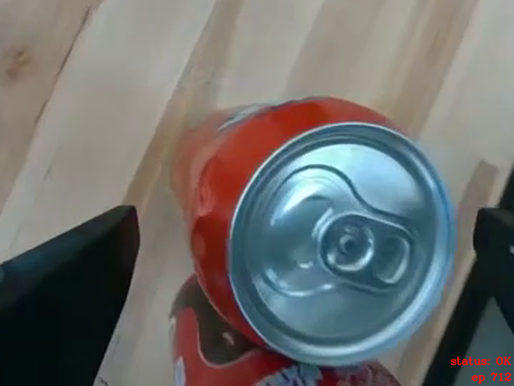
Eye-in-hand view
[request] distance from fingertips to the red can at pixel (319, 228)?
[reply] The fingertips are 0.013 m from the red can at pixel (319, 228).
